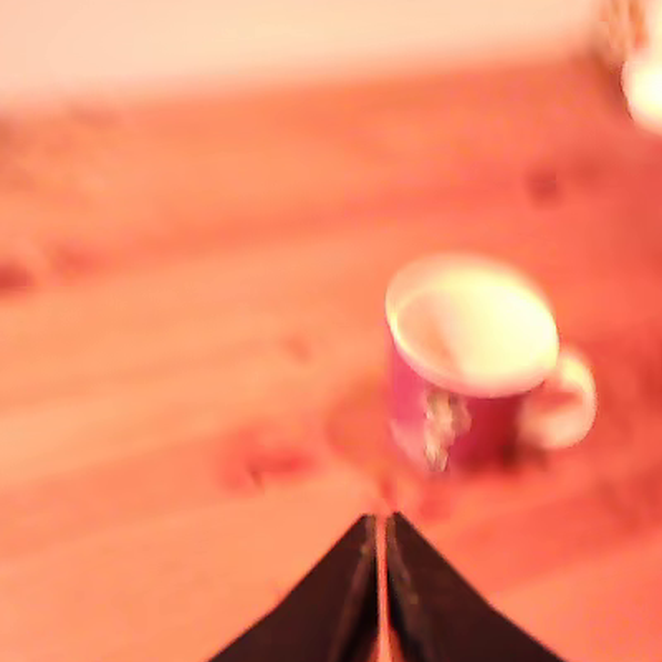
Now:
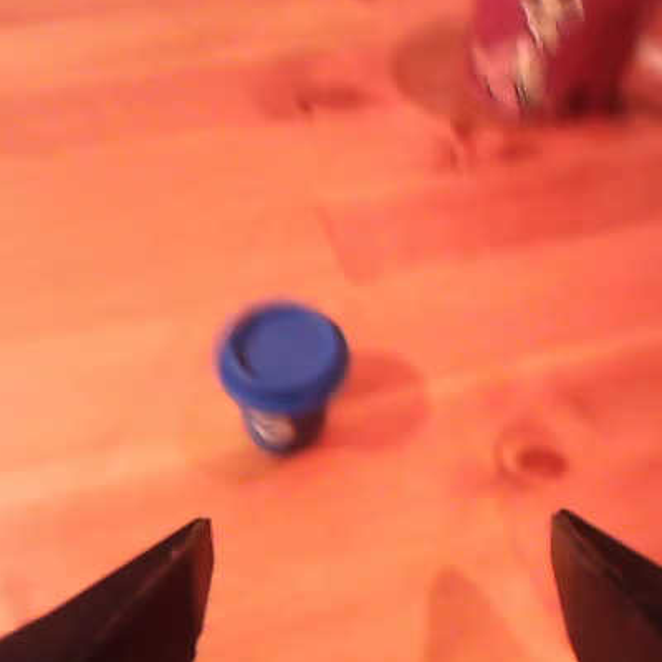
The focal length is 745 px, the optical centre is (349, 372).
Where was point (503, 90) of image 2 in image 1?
[417, 455]
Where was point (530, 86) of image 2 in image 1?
[437, 459]
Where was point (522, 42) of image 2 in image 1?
[426, 432]
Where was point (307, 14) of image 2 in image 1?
[253, 380]
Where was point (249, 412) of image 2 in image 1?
out of view
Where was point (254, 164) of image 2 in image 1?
[216, 543]
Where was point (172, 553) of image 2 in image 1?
on the gripper
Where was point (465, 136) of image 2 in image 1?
[389, 495]
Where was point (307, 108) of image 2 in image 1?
[257, 478]
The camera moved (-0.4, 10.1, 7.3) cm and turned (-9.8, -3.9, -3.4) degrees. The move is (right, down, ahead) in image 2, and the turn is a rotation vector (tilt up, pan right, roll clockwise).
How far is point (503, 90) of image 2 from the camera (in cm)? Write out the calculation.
Match in image 1: (417, 455)
Lens distortion: small
Corrected for the turn = (417, 455) rotated by (9.8, 3.9, 3.4) degrees = (467, 333)
Parallax in y = 333 - 90 = 243 px
Pixels from centre = 333 - 372 = -39 px
Depth = (focal length × move down - pixels from centre × move ahead) / parallax = (745 × 10.1 - (-39) × 7.3) / 243 = (7524.5 - (-284.7)) / 243 = 7809.2 / 243 = 32.1 cm
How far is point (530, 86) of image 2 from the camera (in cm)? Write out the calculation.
Match in image 1: (437, 459)
Lens distortion: small
Corrected for the turn = (437, 459) rotated by (9.8, 3.9, 3.4) degrees = (487, 338)
Parallax in y = 338 - 86 = 252 px
Pixels from centre = 338 - 372 = -34 px
Depth = (focal length × move down - pixels from centre × move ahead) / parallax = (745 × 10.1 - (-34) × 7.3) / 252 = (7524.5 - (-248.2)) / 252 = 7772.7 / 252 = 30.8 cm
